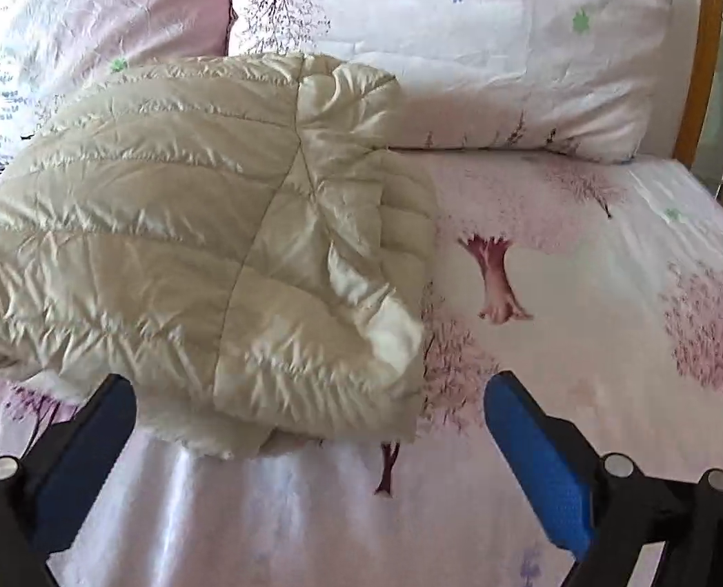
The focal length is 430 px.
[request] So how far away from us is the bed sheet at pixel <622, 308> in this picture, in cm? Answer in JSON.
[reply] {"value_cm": 27.7}
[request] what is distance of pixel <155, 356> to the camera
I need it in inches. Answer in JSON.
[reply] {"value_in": 5.9}
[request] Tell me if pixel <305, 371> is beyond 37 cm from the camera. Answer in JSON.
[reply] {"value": false}
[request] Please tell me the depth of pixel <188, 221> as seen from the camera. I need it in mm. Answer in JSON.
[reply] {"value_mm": 179}
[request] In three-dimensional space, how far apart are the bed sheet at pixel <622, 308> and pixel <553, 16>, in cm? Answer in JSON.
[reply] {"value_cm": 28.9}
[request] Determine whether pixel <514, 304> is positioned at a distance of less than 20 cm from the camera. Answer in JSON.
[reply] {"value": false}
